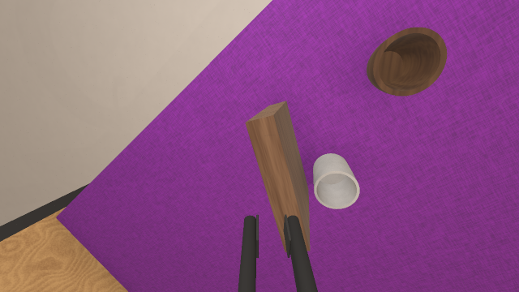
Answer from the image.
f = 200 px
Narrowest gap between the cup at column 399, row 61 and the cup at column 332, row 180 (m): 0.089
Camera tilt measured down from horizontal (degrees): 68
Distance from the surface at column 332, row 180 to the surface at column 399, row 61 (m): 0.164
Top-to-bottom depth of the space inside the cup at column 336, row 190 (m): 0.053
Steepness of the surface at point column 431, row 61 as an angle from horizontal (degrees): 86
